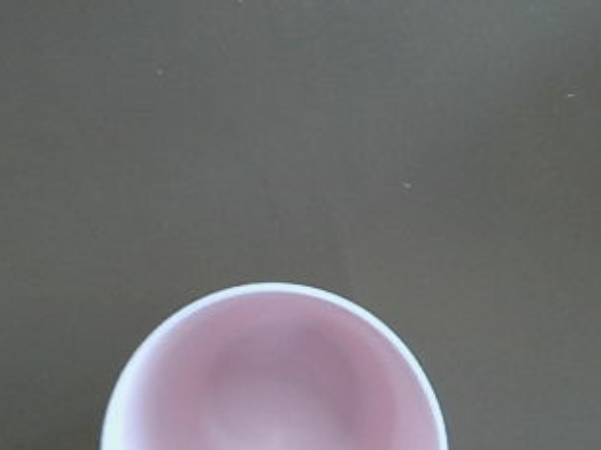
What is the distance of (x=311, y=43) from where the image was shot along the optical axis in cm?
28.5

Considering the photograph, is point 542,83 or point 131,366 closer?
point 131,366

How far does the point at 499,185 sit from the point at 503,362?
0.055m

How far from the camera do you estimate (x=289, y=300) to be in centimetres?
21.0

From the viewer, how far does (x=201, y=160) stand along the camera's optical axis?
0.284m

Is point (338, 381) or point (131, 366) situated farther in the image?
point (338, 381)

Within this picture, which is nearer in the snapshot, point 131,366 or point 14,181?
point 131,366

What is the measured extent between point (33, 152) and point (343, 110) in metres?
0.101

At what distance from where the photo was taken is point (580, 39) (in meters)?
0.284

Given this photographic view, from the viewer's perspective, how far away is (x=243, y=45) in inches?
11.23

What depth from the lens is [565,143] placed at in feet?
0.931

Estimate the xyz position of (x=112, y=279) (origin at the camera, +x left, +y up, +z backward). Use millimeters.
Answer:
(60, -17, -284)

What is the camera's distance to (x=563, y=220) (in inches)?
11.15

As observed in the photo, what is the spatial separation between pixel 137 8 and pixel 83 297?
3.74 inches

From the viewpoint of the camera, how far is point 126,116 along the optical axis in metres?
0.285

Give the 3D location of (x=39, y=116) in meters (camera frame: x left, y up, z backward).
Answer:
(0.085, 0.035, -0.285)

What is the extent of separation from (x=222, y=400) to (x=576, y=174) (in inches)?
5.22

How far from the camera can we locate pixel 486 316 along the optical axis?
0.927 ft

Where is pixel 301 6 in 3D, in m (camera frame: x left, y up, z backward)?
(0.000, 0.071, -0.285)

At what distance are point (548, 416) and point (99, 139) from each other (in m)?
0.166

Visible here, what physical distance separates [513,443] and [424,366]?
0.036 metres
